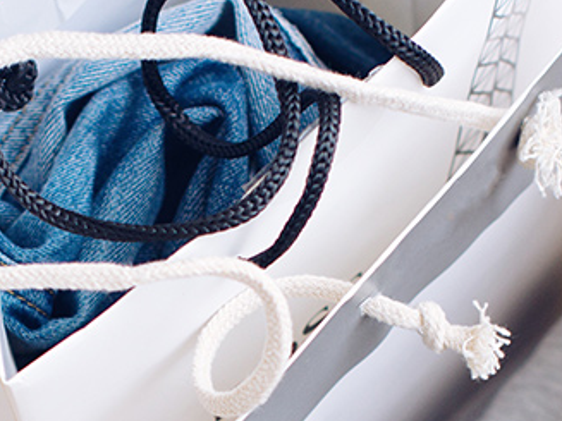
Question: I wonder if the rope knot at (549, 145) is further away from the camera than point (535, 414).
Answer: Nope.

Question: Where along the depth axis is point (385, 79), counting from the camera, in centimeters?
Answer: Around 45.9cm.

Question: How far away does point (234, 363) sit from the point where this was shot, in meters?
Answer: Point (234, 363) sits about 0.474m away.

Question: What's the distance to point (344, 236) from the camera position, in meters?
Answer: The camera is 0.487m from point (344, 236).

